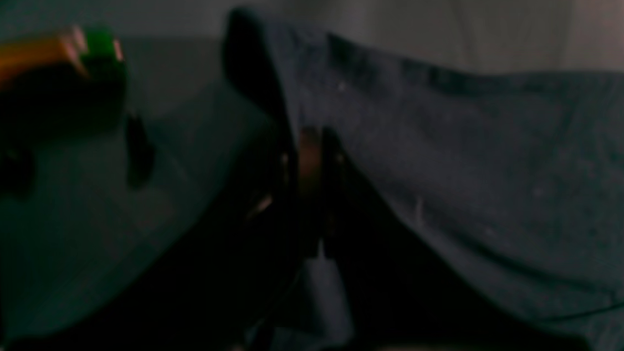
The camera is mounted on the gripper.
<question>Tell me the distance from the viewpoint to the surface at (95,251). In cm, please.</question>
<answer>11.1 cm</answer>
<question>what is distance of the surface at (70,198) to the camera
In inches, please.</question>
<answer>4.1 in</answer>
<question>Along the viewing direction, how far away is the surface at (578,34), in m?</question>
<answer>0.171 m</answer>
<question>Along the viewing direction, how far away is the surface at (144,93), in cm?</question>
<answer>10.8 cm</answer>
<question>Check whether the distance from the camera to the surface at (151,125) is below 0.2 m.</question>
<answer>yes</answer>
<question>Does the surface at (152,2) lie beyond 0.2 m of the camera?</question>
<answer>no</answer>
